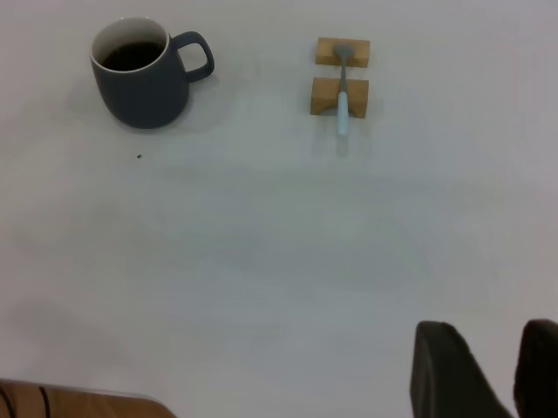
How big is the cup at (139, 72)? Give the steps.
True size ≈ 10.4 cm
Endpoints: (110, 110), (169, 34)
Size in pixels = √((169 - 110)² + (110 - 34)²) = 96 px
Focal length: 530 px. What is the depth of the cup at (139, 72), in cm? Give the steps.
Distance from the camera = focal length × true size / size in pixels = 530 × 10.4 / 96 = 57.4 cm
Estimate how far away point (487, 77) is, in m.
0.608
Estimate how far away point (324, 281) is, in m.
0.492
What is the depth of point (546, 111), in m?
0.581
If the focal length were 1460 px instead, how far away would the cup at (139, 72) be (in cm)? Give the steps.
Distance from the camera = focal length × true size / size in pixels = 1460 × 10.4 / 96 = 158.2 cm
